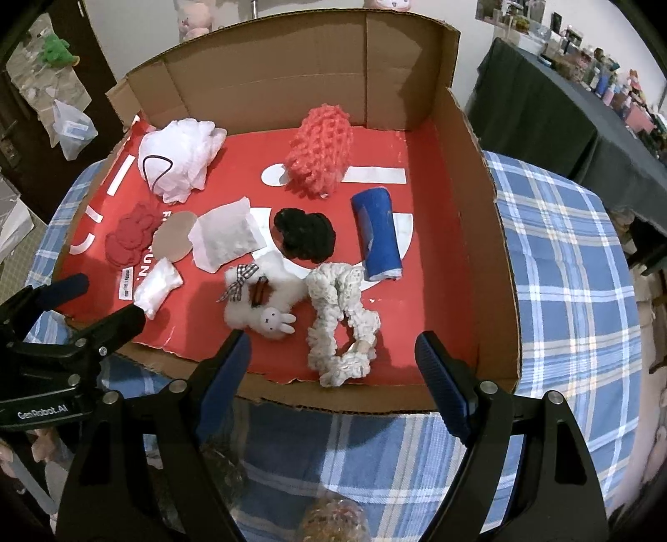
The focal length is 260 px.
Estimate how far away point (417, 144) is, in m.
0.233
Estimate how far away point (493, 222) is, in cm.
11.6
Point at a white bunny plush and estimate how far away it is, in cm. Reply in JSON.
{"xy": [261, 302], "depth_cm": 16.6}
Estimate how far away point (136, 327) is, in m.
0.113
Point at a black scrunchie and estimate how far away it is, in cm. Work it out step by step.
Position in the image: (304, 234)
Endpoints: (276, 231), (335, 240)
Size in the image = √((335 - 276)² + (240 - 231)²) = 60 px
Actual size ≈ 4.2 cm
Distance = focal length × actual size / size in the image = 260 × 4.2 / 60 = 18.2 cm
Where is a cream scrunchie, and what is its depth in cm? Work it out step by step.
Position in the image: (338, 325)
Endpoints: (311, 325), (380, 323)
Size in the image = √((380 - 311)² + (325 - 323)²) = 69 px
Actual size ≈ 4.3 cm
Distance = focal length × actual size / size in the image = 260 × 4.3 / 69 = 16.2 cm
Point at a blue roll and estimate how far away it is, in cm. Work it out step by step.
Position in the image: (377, 236)
Endpoints: (360, 237), (396, 231)
Size in the image = √((396 - 360)² + (237 - 231)²) = 36 px
Actual size ≈ 2.6 cm
Distance = focal length × actual size / size in the image = 260 × 2.6 / 36 = 18.8 cm
